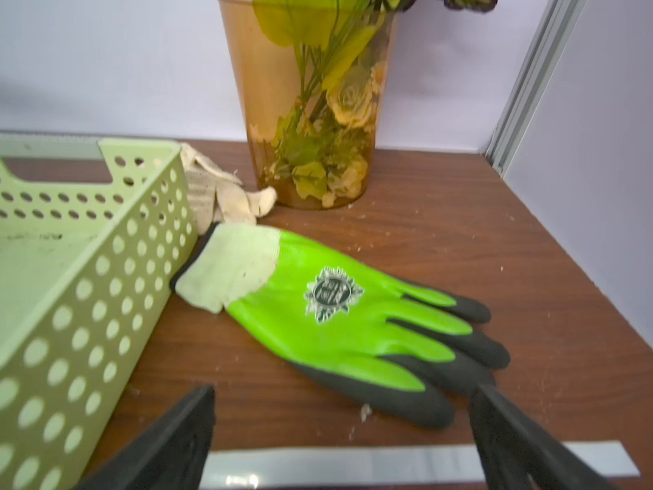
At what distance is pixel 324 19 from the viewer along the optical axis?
204 millimetres

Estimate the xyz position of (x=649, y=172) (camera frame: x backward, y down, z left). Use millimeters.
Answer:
(-268, -67, -318)

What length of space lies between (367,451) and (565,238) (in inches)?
14.08

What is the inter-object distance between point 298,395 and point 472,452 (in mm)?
104

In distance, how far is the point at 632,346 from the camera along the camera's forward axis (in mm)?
208

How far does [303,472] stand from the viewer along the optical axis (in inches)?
5.75

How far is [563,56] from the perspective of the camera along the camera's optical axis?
0.364 m

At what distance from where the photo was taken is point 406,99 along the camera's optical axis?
0.419m

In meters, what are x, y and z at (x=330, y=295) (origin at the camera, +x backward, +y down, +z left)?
(-0.212, 0.036, -0.003)

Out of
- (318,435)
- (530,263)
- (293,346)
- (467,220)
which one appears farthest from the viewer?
(467,220)

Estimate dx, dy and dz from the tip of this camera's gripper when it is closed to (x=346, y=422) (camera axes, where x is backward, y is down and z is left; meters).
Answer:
(-0.067, 0.047, -0.011)

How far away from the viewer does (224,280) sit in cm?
22.2

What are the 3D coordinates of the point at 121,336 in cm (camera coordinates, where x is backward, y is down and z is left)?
(-17.0, 5.3, 12.7)

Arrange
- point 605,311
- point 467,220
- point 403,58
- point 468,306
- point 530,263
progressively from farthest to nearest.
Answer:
point 403,58, point 467,220, point 530,263, point 605,311, point 468,306

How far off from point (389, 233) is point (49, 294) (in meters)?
0.263

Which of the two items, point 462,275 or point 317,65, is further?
point 462,275

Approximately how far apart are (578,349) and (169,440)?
10.49 inches

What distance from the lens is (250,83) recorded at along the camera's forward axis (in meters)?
0.246

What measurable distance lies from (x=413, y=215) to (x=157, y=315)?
0.271m

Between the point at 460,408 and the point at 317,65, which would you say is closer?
the point at 460,408

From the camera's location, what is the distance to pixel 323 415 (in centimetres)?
16.5

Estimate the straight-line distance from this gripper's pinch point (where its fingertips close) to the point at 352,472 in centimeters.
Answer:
8.2

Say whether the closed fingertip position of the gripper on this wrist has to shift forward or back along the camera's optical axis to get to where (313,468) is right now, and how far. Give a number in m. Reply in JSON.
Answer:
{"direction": "forward", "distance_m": 0.052}

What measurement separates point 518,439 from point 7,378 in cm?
17.6

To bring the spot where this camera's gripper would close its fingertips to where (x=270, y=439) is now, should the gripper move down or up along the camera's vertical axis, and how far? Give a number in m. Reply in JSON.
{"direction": "down", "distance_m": 0.052}

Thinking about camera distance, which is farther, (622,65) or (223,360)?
(622,65)

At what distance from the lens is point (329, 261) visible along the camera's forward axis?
233 mm
